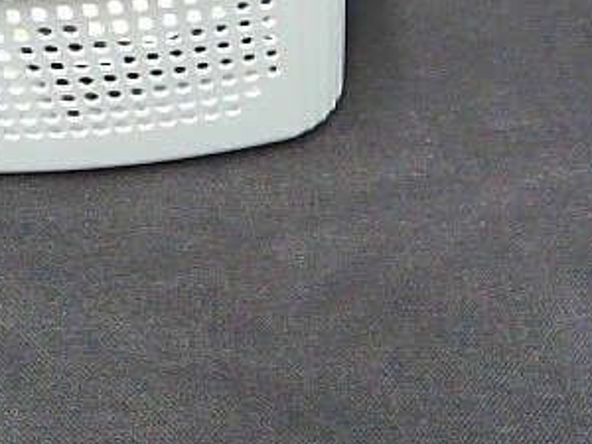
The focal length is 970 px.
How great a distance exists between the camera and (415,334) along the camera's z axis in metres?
0.411

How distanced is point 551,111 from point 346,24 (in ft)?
0.403

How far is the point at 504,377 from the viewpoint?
395 millimetres

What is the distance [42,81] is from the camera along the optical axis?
1.382 ft

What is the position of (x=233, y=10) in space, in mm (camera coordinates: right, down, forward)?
(-26, -87, 398)

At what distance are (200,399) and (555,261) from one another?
0.538 feet

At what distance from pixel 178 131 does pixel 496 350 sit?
0.575 ft

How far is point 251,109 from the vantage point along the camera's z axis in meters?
0.451

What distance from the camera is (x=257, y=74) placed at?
1.419 feet

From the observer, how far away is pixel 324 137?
48.2 centimetres

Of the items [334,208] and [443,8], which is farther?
[443,8]

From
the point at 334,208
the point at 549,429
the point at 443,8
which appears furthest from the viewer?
the point at 443,8

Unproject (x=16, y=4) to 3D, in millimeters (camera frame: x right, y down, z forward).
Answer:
(-111, -86, 383)

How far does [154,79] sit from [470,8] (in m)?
0.198

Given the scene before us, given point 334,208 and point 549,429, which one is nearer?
point 549,429

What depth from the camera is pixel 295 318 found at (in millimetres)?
421

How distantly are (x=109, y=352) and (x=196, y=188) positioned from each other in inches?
3.65

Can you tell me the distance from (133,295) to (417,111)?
0.551ft

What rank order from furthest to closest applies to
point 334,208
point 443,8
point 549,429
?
point 443,8
point 334,208
point 549,429

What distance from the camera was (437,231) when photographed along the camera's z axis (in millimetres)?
441

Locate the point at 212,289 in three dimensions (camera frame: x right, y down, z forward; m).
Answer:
(-0.037, 0.030, 0.433)

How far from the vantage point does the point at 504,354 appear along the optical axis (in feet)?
1.319
